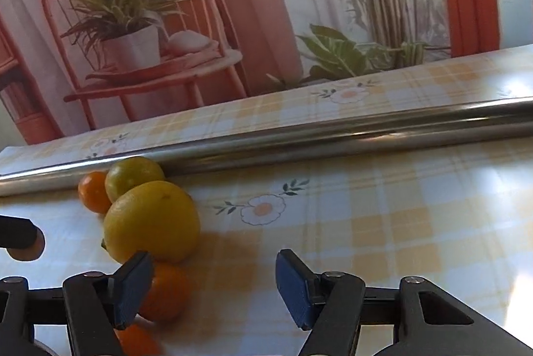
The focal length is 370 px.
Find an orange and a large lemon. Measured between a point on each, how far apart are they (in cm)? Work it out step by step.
Orange: at (169, 294), depth ≈ 18.9 cm
Large lemon: at (155, 218), depth ≈ 20.7 cm
Offset in the image plane ≈ 4.0 cm
Depth offset = 20.7 - 18.9 = 1.8 cm
Total distance = sqrt(offset in the image plane^2 + depth offset^2) = sqrt(4.0^2 + 1.8^2) = 4.4 cm
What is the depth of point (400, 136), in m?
0.231
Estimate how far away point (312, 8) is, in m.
0.576
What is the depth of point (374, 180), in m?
0.229
